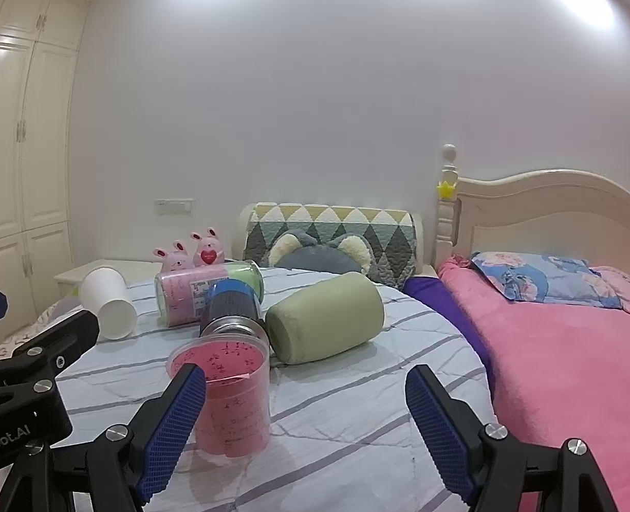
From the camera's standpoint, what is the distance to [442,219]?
126.4cm

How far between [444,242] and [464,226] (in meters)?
0.12

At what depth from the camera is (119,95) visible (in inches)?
55.09

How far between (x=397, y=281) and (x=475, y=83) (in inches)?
37.86

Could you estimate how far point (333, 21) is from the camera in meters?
1.17

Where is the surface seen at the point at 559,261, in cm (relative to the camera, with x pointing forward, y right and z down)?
(110.1, 108.5, -0.7)

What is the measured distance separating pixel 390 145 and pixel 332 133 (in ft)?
0.83

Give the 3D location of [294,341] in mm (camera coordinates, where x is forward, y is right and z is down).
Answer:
(271, -18, 75)

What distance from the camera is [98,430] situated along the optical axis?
0.17 m

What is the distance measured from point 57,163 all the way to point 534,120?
269.5cm

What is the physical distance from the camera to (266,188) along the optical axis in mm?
1395

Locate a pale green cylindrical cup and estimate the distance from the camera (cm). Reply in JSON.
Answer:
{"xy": [325, 317], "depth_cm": 28.5}

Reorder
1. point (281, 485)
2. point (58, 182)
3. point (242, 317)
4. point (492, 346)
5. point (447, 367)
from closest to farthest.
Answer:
point (281, 485) → point (242, 317) → point (447, 367) → point (492, 346) → point (58, 182)

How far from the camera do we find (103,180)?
153.5 cm

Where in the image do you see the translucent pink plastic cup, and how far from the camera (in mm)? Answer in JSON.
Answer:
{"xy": [227, 391], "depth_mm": 153}

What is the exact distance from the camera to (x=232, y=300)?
294 mm

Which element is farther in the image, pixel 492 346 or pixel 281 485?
pixel 492 346

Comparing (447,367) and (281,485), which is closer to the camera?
(281,485)

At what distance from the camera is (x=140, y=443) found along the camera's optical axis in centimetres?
6.1
